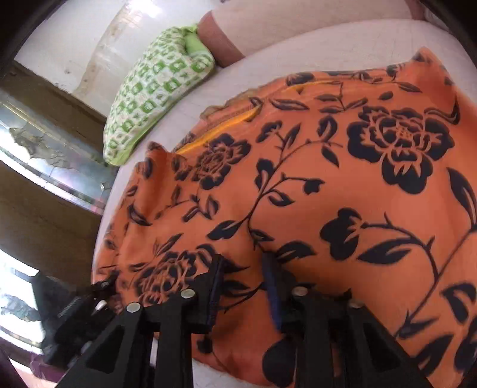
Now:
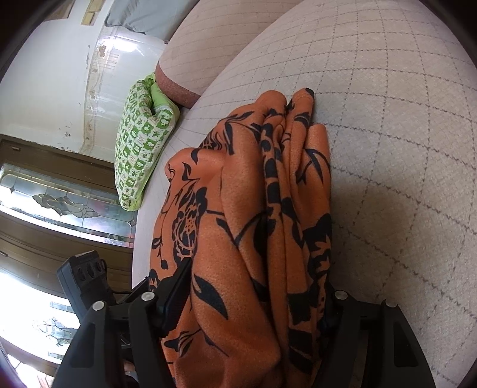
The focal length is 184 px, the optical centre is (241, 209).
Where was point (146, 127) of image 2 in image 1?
[176, 64]
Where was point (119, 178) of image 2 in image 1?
[115, 120]
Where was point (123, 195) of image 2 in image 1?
[111, 142]
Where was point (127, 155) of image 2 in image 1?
[136, 92]
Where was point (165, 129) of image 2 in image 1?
[197, 74]
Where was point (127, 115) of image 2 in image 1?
[153, 50]
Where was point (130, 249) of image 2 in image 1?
[97, 215]
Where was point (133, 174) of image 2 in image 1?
[135, 116]
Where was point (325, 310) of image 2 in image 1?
on the gripper
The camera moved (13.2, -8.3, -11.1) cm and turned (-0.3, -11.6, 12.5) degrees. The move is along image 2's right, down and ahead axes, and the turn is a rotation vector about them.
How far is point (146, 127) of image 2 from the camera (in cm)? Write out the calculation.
Match in image 1: (176, 64)
Lens distortion: too large to triangulate
Estimated depth: about 49.9 cm
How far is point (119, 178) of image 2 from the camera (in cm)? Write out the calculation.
Match in image 1: (115, 120)
Lens distortion: too large to triangulate
Estimated depth: about 64.2 cm
